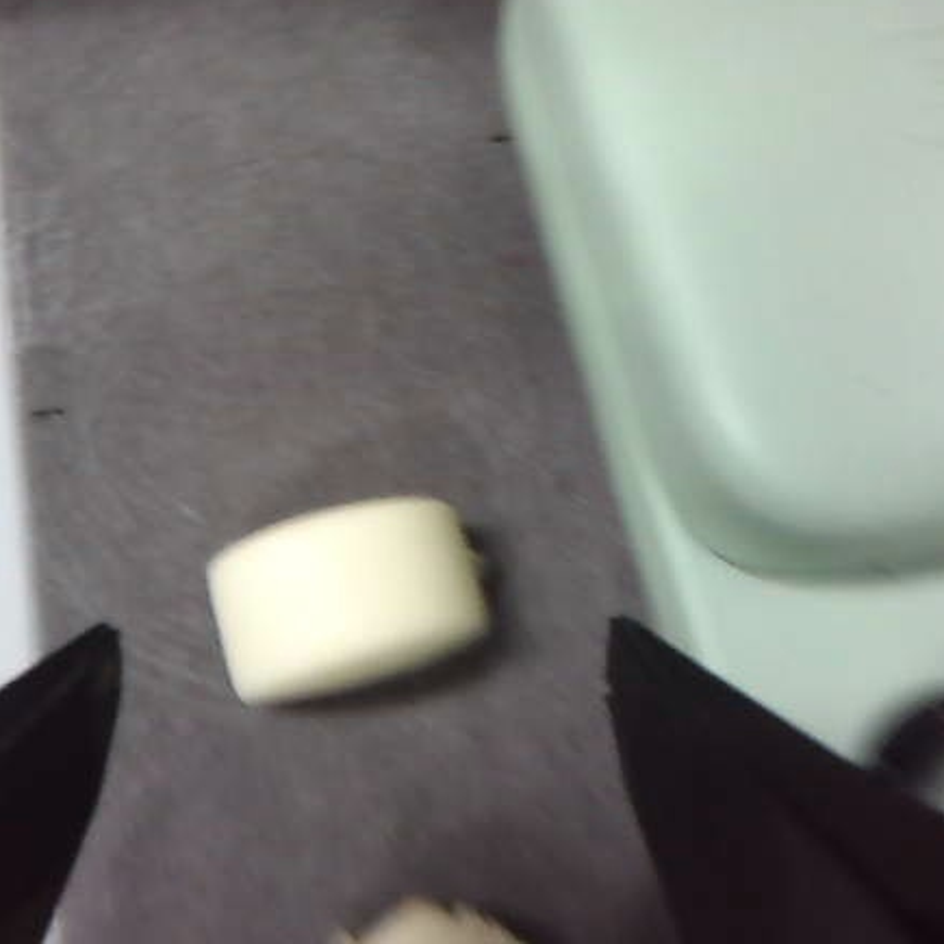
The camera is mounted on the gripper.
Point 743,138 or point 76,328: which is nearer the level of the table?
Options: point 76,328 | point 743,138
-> point 76,328
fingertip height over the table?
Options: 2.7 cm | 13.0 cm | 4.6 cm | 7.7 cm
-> 13.0 cm
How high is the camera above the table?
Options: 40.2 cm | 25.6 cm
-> 25.6 cm
